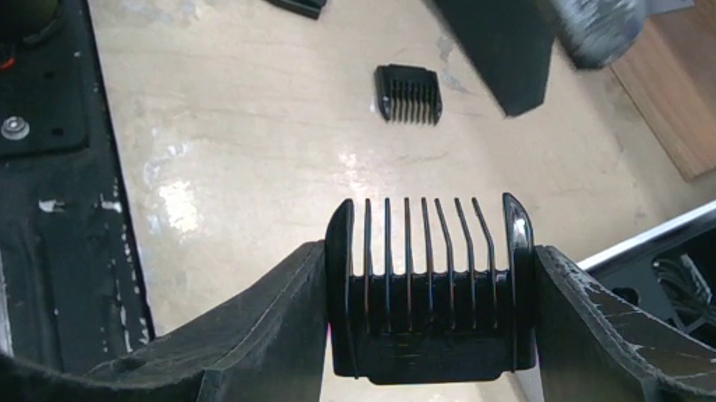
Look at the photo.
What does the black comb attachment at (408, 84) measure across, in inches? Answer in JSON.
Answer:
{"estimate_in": 2.0}
